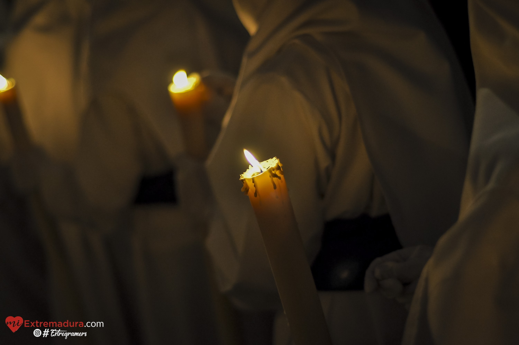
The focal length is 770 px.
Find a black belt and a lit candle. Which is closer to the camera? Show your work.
Black belt: at (351, 251), depth ≈ 110.6 cm
Lit candle: at (190, 110), depth ≈ 126.2 cm
Depths: 110.6 < 126.2
Closer to the camera: black belt
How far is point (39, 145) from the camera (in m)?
1.72
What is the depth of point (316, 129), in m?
1.09
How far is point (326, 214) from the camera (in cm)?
117.5
